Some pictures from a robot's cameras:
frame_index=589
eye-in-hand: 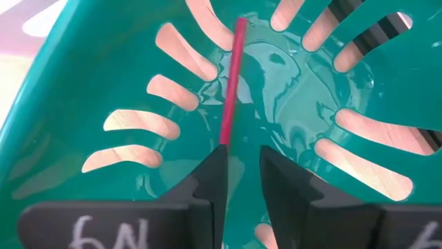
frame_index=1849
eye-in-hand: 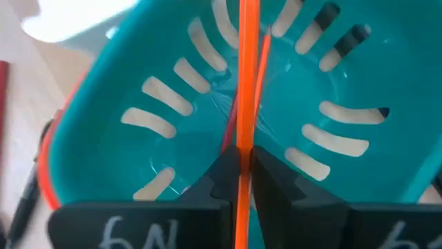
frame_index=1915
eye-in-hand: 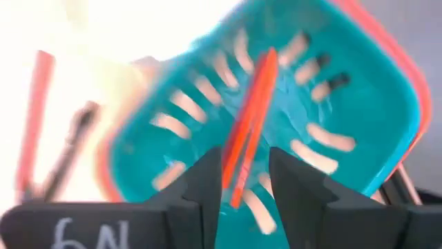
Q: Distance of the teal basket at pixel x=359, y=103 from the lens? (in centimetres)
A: Approx. 20.5 centimeters.
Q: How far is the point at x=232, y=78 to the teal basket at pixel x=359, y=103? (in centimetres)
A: Approx. 12.3 centimeters.
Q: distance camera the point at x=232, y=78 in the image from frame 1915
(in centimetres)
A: Approx. 24.0 centimeters.
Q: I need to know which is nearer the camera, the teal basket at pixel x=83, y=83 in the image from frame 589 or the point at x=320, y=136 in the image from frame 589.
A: The teal basket at pixel x=83, y=83 in the image from frame 589.
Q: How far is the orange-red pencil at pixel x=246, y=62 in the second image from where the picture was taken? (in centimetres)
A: Approx. 8.8 centimeters.
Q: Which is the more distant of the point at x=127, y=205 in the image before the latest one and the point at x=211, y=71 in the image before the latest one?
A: The point at x=211, y=71 in the image before the latest one.
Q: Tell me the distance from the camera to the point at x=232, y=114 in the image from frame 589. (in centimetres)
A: Approx. 15.7 centimeters.
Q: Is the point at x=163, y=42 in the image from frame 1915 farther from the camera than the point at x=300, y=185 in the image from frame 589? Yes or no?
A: Yes.
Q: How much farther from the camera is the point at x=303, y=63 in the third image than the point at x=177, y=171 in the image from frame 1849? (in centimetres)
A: 3.7 centimeters.
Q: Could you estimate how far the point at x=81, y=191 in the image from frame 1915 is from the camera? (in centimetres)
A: Approx. 24.9 centimeters.
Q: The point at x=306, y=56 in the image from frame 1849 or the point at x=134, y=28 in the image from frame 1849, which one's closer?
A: The point at x=134, y=28 in the image from frame 1849.
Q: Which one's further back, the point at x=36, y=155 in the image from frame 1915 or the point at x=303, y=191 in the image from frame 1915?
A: The point at x=36, y=155 in the image from frame 1915.
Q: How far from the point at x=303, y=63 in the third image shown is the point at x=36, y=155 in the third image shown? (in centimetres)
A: Approx. 31.0 centimeters.
